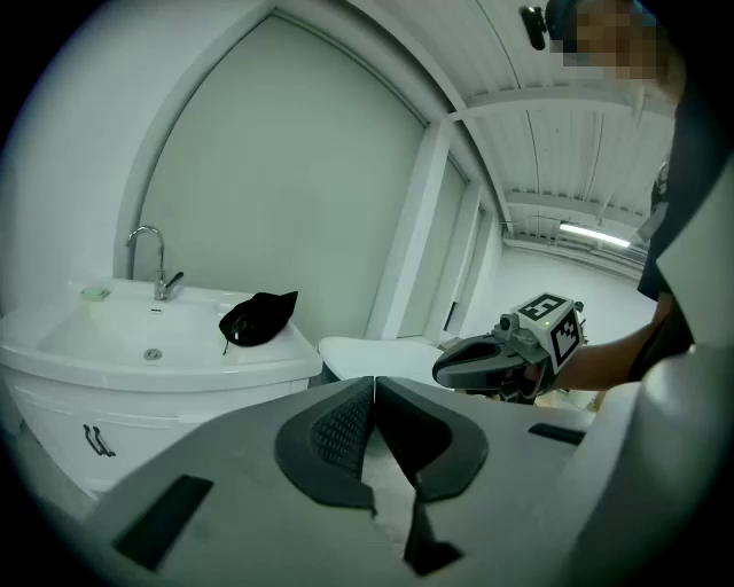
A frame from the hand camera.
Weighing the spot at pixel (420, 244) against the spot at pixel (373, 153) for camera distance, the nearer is the spot at pixel (373, 153).
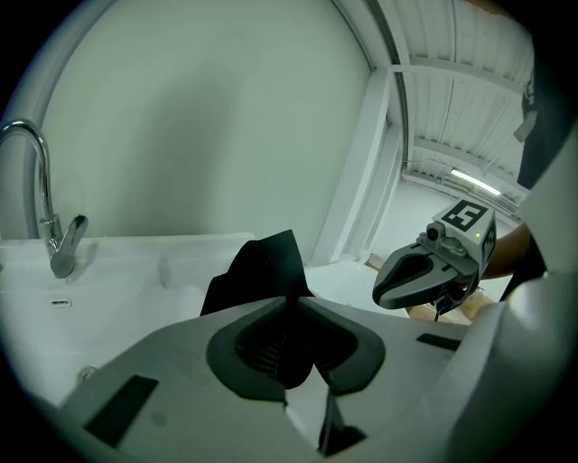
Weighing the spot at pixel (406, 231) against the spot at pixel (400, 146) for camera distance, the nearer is the spot at pixel (400, 146).
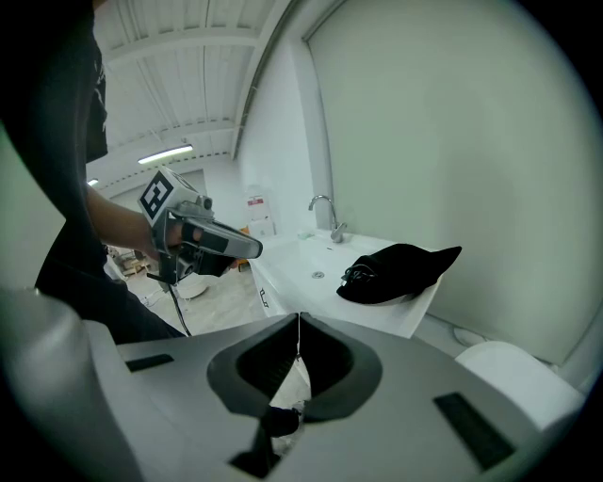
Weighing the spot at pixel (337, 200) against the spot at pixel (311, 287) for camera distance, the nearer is the spot at pixel (311, 287).
